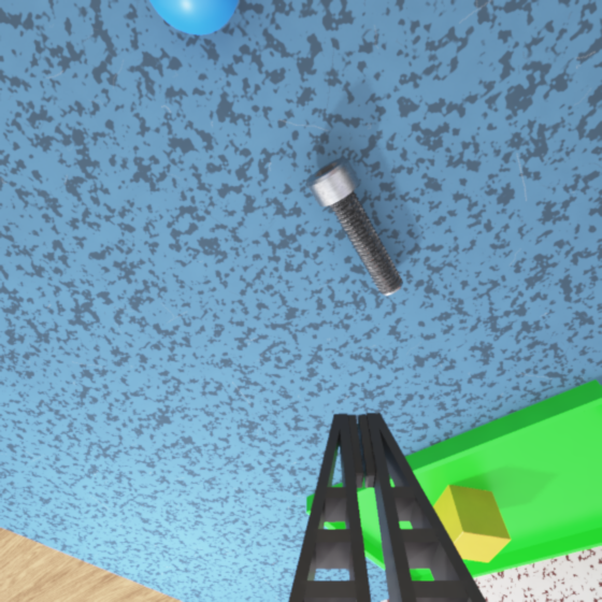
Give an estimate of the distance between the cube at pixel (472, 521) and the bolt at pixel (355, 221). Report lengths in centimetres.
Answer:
29 cm
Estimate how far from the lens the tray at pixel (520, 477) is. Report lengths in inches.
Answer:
13 in
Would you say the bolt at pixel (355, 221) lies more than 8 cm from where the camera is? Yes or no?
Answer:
Yes
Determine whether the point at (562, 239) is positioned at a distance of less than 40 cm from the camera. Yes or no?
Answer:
Yes
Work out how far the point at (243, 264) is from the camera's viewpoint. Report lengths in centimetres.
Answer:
24 cm
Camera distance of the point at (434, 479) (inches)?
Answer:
14 in
